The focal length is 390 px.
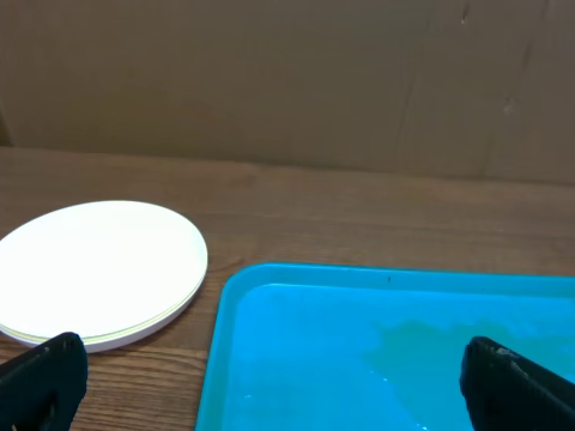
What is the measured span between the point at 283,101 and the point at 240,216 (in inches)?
7.78

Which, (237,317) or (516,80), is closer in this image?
(237,317)

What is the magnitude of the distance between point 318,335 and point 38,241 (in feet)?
0.906

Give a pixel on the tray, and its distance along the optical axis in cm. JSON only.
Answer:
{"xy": [238, 313], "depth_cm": 32.9}

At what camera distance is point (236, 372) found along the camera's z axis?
0.278 m

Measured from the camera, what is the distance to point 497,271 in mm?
411

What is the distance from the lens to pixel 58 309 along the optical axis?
31.5 centimetres

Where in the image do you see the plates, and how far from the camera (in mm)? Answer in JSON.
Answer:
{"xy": [95, 274], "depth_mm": 357}

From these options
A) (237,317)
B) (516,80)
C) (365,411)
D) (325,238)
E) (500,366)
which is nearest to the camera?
(500,366)

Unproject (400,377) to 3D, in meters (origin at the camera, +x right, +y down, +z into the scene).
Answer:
(0.083, 0.119, 0.286)

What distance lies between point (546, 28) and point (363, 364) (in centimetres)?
49.5

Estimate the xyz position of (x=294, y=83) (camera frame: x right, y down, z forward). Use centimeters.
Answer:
(0.9, -18.7, 55.1)

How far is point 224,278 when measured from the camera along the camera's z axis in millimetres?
371

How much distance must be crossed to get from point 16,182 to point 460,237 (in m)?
0.575

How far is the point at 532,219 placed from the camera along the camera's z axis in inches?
20.18

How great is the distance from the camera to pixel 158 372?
27.5 cm

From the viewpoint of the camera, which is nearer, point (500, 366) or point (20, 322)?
point (500, 366)

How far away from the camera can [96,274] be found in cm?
35.8

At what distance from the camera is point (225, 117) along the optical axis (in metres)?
0.583
